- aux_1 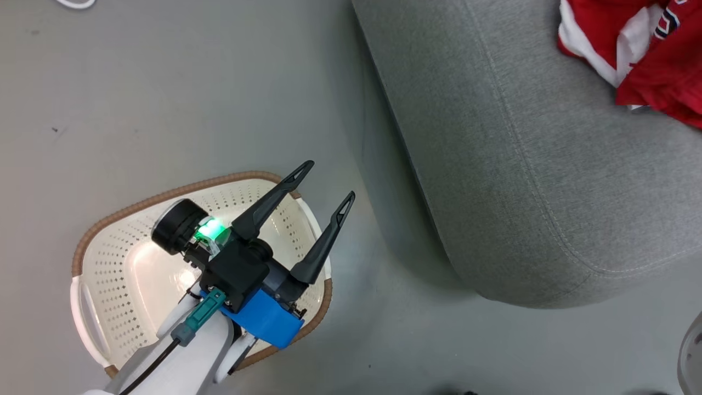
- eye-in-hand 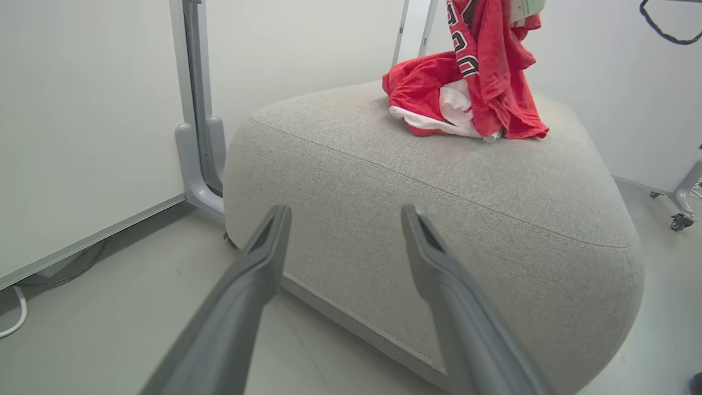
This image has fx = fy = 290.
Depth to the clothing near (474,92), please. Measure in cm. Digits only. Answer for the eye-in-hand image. 35.0
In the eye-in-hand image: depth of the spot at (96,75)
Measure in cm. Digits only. 45.5
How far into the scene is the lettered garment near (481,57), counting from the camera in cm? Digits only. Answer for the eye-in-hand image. 33.9
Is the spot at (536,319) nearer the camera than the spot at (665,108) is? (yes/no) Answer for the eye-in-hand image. Yes.
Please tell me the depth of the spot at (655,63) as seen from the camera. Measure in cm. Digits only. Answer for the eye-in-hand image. 97.1
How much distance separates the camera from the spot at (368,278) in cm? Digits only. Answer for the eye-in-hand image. 36.9
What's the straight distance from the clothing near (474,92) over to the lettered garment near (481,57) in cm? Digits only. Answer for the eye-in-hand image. 4.1
